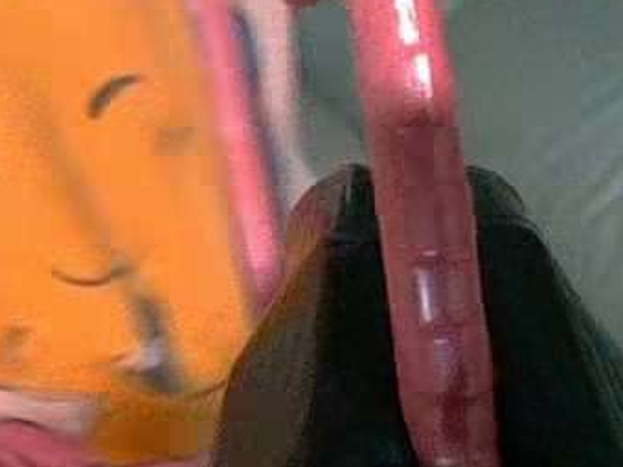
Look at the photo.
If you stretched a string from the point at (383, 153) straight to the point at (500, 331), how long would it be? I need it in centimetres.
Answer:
1.9 centimetres
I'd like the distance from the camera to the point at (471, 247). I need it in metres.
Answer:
0.061 metres
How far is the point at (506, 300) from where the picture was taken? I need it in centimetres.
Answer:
6.6 centimetres
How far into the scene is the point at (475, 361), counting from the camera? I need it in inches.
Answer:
2.4 inches
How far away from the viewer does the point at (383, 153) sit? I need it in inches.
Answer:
2.4 inches
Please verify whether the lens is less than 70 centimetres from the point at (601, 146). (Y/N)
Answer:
Y
